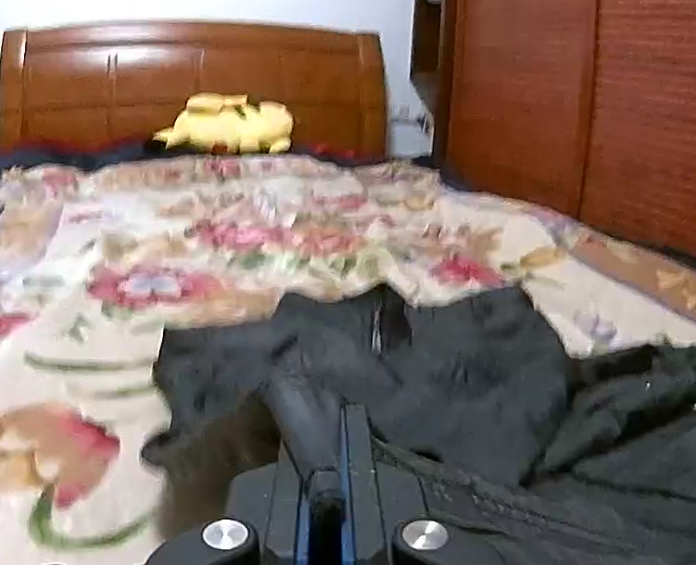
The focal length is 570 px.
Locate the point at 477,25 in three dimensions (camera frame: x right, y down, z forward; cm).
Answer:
(40.4, -78.8, 160.9)

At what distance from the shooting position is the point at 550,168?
1.371m

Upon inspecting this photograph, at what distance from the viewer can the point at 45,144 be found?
1.547 m

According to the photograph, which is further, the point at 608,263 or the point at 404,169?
the point at 404,169

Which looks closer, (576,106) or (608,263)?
(608,263)

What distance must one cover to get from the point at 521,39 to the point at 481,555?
5.193 ft

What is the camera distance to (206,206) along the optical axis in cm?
126.1

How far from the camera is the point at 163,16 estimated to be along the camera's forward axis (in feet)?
5.784

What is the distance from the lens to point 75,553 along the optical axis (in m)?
0.314

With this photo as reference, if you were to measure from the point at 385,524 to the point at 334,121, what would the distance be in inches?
80.07

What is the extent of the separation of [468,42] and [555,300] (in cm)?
116.0

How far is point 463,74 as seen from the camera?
1.713 metres

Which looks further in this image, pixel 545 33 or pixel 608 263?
pixel 545 33

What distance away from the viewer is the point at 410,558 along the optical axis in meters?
0.073

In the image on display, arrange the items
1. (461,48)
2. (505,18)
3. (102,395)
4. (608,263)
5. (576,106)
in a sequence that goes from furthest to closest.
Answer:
(461,48) > (505,18) > (576,106) > (608,263) > (102,395)

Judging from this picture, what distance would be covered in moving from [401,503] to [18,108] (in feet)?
6.401

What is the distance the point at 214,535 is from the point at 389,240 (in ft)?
3.296

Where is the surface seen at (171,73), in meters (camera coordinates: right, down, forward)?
(-0.583, -0.701, 1.767)

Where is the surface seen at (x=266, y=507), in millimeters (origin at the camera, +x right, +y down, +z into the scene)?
(-13, 37, 88)

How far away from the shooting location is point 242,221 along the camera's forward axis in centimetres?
117.4

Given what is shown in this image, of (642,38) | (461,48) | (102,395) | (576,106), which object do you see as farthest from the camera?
(461,48)

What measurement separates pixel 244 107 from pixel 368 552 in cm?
180.4

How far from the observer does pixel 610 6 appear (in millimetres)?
1089
